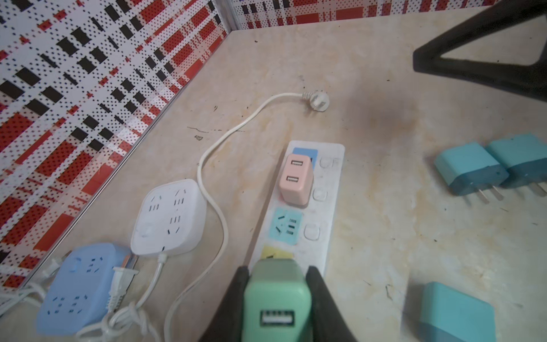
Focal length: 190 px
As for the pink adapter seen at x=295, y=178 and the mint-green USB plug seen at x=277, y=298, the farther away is the pink adapter.
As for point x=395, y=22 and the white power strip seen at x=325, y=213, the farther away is point x=395, y=22.
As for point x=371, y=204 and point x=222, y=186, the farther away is point x=222, y=186.
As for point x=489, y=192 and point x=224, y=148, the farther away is point x=224, y=148.
